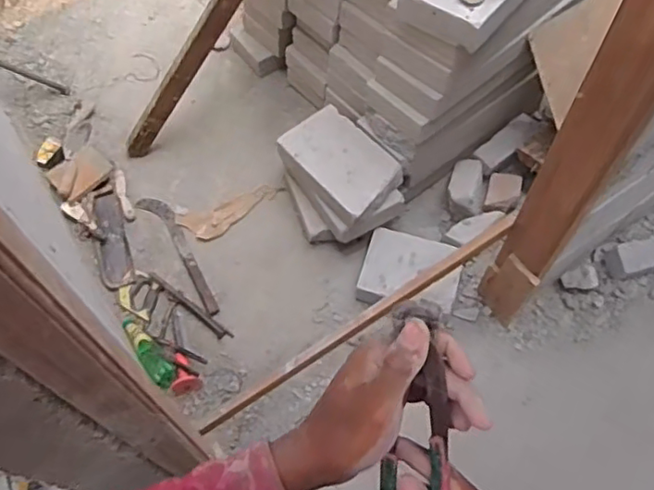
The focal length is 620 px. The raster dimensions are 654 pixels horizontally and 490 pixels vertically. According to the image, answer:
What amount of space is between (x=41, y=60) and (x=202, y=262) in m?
1.06

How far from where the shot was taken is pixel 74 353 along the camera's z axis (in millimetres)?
475

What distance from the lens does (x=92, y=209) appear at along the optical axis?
72.26 inches

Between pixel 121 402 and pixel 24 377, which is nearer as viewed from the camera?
pixel 24 377

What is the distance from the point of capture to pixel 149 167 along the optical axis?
1933 millimetres

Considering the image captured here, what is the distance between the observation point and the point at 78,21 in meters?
2.27

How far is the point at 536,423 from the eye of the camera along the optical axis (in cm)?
155.2

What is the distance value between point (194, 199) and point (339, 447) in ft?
5.09

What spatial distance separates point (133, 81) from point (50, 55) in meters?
0.35

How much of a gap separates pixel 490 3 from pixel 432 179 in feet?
2.00

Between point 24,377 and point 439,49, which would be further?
point 439,49

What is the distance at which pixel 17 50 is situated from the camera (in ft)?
7.20

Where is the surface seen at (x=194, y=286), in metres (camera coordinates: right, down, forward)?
(-0.373, 0.115, 1.728)

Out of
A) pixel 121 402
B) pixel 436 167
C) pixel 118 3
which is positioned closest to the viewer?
pixel 121 402

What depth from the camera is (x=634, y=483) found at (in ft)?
4.91

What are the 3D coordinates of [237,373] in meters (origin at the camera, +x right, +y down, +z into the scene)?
(-0.234, 0.334, 1.611)

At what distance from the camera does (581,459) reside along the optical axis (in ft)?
5.01

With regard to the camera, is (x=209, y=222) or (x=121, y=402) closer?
(x=121, y=402)

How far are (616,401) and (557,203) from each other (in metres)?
0.66

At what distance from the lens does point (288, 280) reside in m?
1.74

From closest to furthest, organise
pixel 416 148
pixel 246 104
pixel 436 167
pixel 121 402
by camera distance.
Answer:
pixel 121 402 < pixel 416 148 < pixel 436 167 < pixel 246 104

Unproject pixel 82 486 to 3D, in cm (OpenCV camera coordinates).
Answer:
(-27.8, 27.5, 70.1)

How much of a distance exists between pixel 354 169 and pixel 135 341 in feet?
2.42
